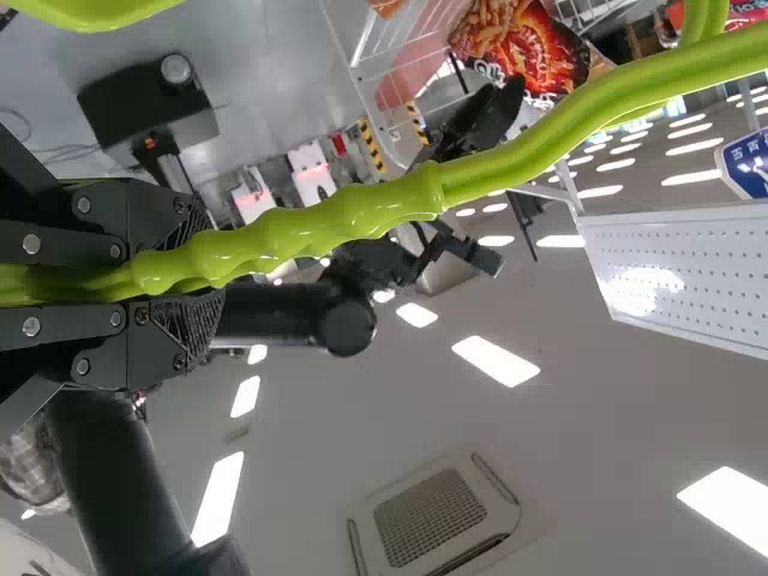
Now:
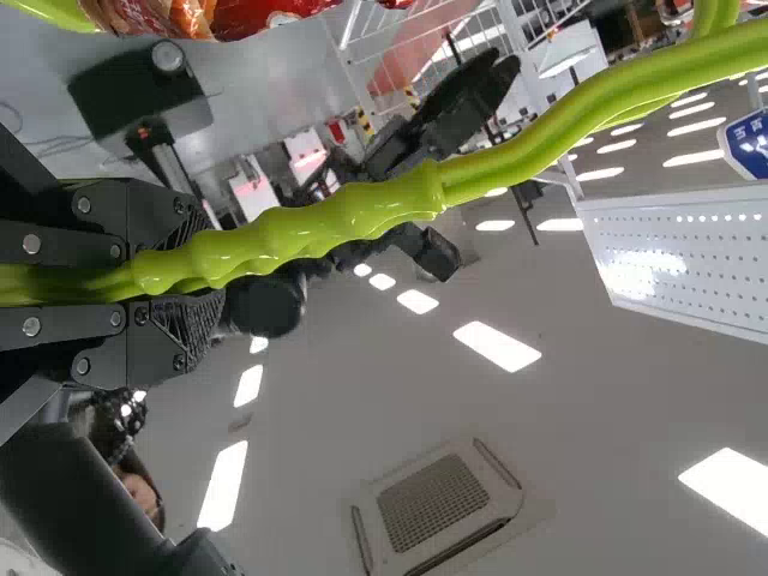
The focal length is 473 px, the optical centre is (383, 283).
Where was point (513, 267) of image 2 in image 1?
[512, 282]
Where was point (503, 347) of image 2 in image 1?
[502, 362]
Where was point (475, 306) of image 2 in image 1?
[475, 320]
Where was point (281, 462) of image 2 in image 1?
[277, 474]
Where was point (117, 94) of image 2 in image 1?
[125, 104]
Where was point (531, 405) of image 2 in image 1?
[529, 420]
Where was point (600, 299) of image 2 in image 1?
[601, 315]
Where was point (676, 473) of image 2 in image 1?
[674, 491]
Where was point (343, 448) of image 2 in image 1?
[341, 461]
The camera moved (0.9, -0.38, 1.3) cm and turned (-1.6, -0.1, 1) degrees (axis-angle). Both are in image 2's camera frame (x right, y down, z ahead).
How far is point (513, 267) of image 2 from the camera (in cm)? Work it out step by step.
Same point in image 1: (512, 282)
Lens distortion: small
With the camera's turn undone = (512, 282) rotated by (1.6, 0.1, -1) degrees = (513, 267)
Parallax in x = 513 - 513 = 0 px, too small to triangulate
Depth ≈ 463.3 cm
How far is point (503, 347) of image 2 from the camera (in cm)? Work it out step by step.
Same point in image 1: (502, 362)
Lens distortion: small
With the camera's turn undone = (502, 362) rotated by (1.6, 0.1, -1) degrees = (504, 346)
Parallax in x = 504 - 503 = 1 px, too small to triangulate
Depth ≈ 342.2 cm
